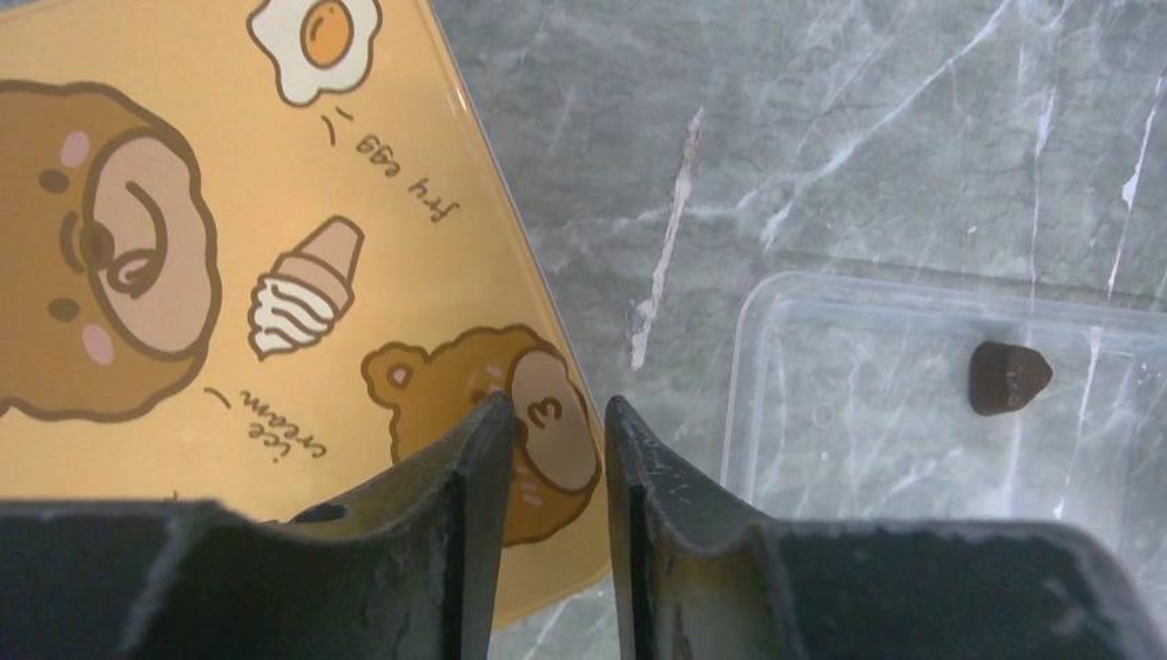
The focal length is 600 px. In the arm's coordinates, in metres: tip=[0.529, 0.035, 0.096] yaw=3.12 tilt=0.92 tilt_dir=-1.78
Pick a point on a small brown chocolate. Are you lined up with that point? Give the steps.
Small brown chocolate: at (1010, 371)
Going straight down, the gripper lands at: (548, 398)
Offset right in the image ≈ 0.209 m
Offset up in the image ≈ 0.004 m
Image right, in the arm's axes = (cos(yaw), sin(yaw)) = (cos(3.12), sin(3.12)) = (-1.000, 0.022)
Image up, in the arm's axes = (-sin(yaw), cos(yaw)) = (-0.022, -1.000)
Move = offset right * image right + offset up * image up = 0.209 * (-1.000, 0.022) + 0.004 * (-0.022, -1.000) = (-0.209, 0.001) m
Target = tip + move = (0.529, 0.035) + (-0.209, 0.001) = (0.320, 0.036) m
Distance to move = sqrt((-0.209)^2 + 0.001^2) = 0.209 m
Lined up (within 0.02 m)? 0.209 >= 0.02, so no
